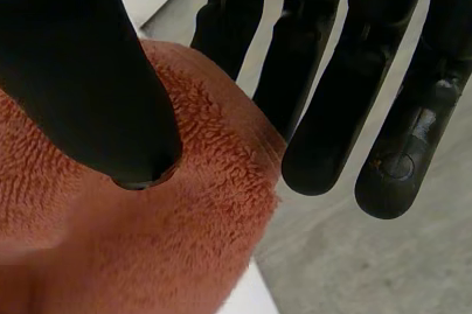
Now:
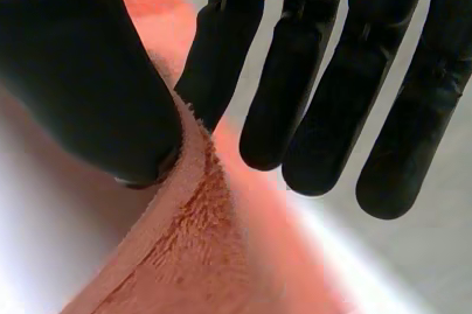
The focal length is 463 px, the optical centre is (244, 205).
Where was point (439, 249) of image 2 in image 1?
out of view
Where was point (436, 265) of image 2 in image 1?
out of view
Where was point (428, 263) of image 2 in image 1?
out of view
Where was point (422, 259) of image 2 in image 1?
out of view
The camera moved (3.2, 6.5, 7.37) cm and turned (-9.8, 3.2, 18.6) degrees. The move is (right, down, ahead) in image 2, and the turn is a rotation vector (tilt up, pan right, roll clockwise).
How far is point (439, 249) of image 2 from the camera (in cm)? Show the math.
Same point in image 1: out of view, so can't triangulate
Depth: about 54.8 cm
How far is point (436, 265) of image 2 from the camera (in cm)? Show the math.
Same point in image 1: out of view, so can't triangulate
Depth: about 55.1 cm
